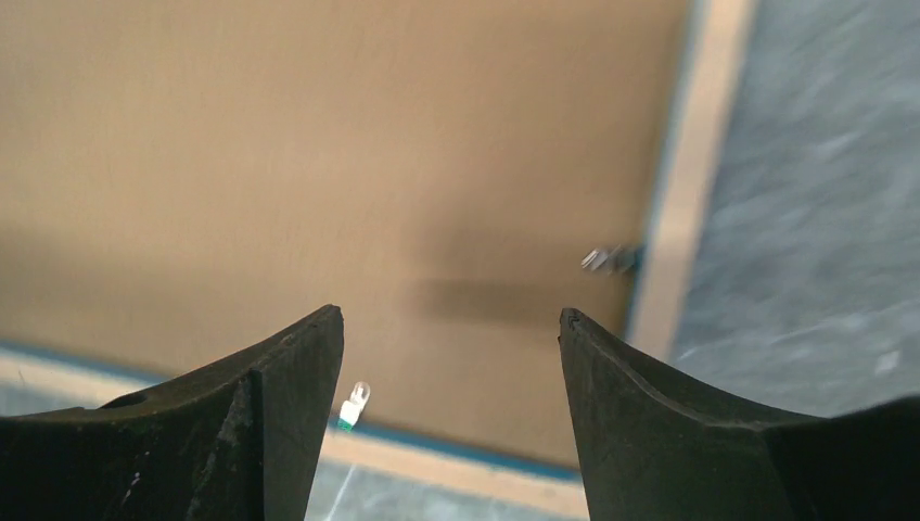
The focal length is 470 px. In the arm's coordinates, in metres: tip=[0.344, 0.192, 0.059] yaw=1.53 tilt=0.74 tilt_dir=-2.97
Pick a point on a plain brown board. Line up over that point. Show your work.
Plain brown board: pixel (276, 157)
Going straight down, the gripper lands at: (473, 290)
Error right in the image ~ -0.081 m
Error up in the image ~ 0.053 m
Image right, in the arm's axes = (cos(yaw), sin(yaw)) = (cos(1.53), sin(1.53)) = (0.041, 0.999)
Image up, in the arm's axes = (-sin(yaw), cos(yaw)) = (-0.999, 0.041)
Move = error right * image right + error up * image up = -0.081 * (0.041, 0.999) + 0.053 * (-0.999, 0.041) = (-0.056, -0.079) m
Goal = tip + move = (0.344, 0.192) + (-0.056, -0.079) = (0.288, 0.113) m
Length of the move = sqrt((-0.056)**2 + (-0.079)**2) = 0.097 m
Already lined up (within 0.02 m)? 0.097 >= 0.02, so no
